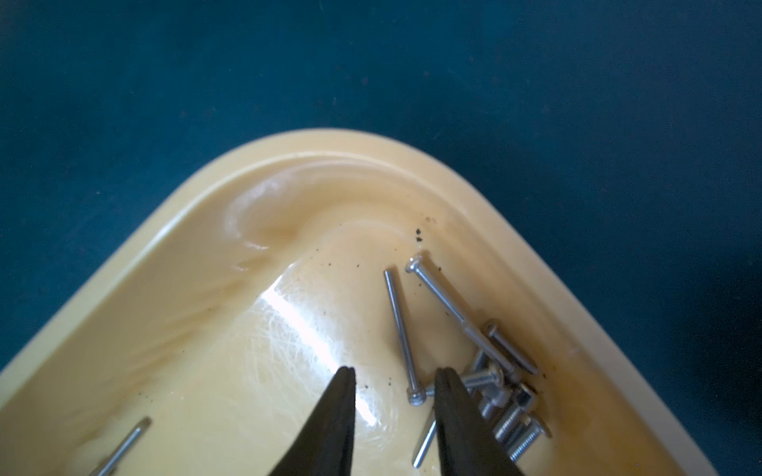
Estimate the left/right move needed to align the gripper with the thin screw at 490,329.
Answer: Something like 46 millimeters to the right.
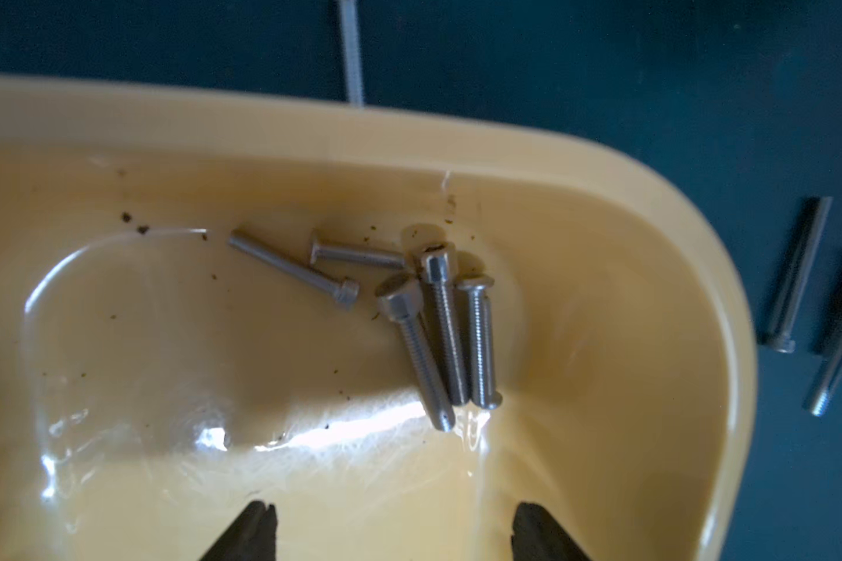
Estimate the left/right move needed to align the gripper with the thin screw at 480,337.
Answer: Something like 25 millimeters to the right.
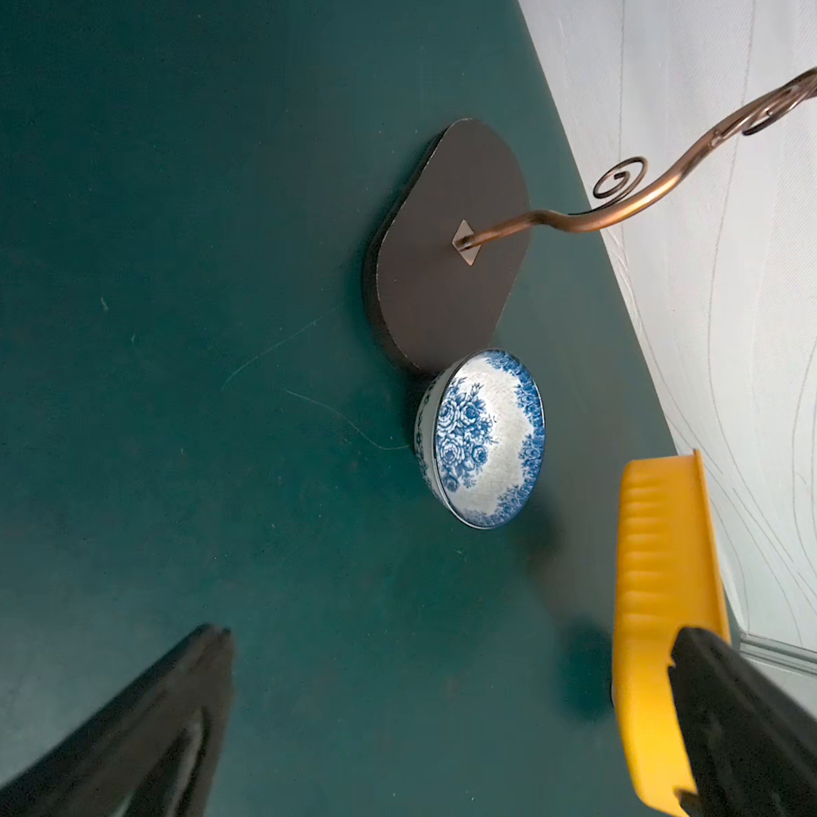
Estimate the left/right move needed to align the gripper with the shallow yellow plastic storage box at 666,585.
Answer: Something like 129 millimeters to the right.
